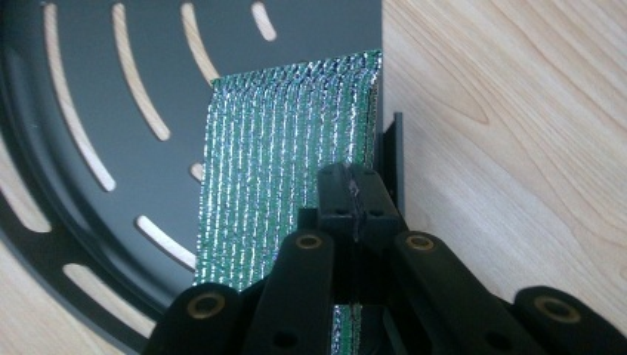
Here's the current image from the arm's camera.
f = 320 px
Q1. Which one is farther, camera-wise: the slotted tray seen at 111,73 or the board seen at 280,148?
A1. slotted tray

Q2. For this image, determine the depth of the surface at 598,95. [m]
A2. 0.172

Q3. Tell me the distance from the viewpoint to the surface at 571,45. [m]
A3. 0.175

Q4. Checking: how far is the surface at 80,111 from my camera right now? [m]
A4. 0.179

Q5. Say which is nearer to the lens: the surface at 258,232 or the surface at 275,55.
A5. surface at 258,232

